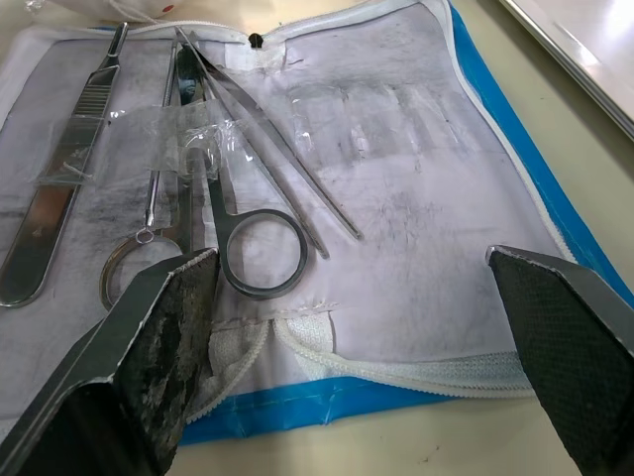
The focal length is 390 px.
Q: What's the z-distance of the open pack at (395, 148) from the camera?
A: 4.4 inches
